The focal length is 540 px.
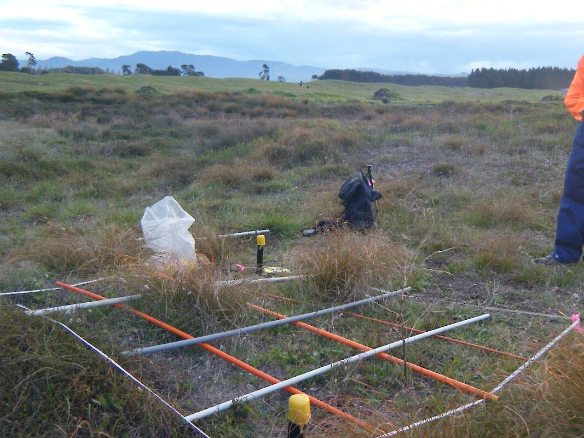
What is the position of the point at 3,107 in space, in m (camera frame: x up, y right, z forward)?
(4.35, -11.22, 21.21)

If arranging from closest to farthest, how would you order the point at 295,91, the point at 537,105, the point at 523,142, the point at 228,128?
the point at 523,142
the point at 228,128
the point at 537,105
the point at 295,91

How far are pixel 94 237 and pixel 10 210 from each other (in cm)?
308

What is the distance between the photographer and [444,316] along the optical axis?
363 centimetres

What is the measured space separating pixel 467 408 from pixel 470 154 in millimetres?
8918

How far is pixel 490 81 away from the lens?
64789mm

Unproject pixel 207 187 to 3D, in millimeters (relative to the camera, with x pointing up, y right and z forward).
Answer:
(464, -1250, 8023)

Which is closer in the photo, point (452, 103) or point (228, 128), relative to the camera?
point (228, 128)

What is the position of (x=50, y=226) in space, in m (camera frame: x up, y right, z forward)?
(-0.07, -2.28, 5.15)

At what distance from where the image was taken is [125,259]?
411 centimetres

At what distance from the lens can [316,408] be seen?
2.49 metres

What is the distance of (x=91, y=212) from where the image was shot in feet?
20.7

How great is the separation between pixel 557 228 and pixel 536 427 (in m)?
3.19

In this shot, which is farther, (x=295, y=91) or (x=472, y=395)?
(x=295, y=91)

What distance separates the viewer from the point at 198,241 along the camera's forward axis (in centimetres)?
478

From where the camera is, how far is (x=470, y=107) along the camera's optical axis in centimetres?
2324

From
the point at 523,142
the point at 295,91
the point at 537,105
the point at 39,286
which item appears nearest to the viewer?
the point at 39,286

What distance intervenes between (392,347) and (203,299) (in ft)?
3.86

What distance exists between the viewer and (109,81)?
136 ft

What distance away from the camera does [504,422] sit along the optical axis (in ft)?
6.63

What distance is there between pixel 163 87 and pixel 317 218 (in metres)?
35.7

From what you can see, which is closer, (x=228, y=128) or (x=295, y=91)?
(x=228, y=128)

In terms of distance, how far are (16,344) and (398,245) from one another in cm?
335
